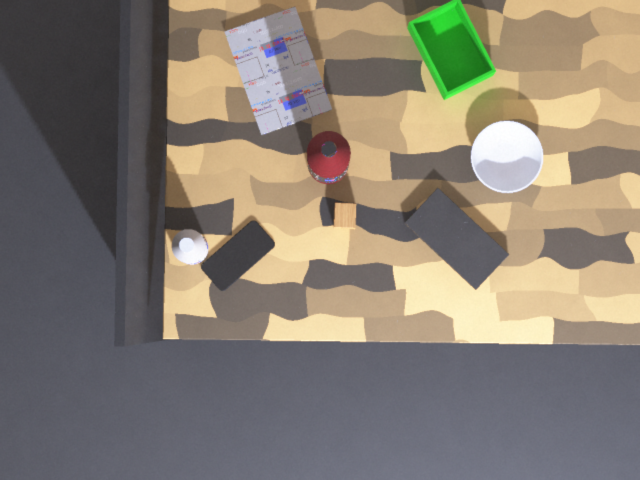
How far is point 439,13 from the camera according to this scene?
11.427ft

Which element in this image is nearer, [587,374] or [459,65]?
[459,65]

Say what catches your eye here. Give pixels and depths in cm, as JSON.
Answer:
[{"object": "bottle", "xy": [189, 246], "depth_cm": 334.1}]

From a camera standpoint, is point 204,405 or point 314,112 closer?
point 314,112

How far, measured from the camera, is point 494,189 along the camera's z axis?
344.9 cm

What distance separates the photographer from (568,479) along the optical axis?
13.357 ft

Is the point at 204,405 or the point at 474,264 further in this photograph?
the point at 204,405

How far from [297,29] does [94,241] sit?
91.4cm

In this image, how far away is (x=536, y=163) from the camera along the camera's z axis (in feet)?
11.370

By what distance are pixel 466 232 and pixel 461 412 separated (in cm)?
76.3

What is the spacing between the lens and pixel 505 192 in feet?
11.313

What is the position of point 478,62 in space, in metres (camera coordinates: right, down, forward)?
(0.339, -0.379, 3.501)

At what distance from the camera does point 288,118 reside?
137.22 inches

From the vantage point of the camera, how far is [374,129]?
3497 millimetres

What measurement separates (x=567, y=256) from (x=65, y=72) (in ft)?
4.603

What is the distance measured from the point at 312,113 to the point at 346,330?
46.7cm

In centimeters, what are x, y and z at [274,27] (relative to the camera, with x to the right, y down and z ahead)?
(-9.7, -45.3, 349.4)

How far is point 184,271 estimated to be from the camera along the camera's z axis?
3483 millimetres
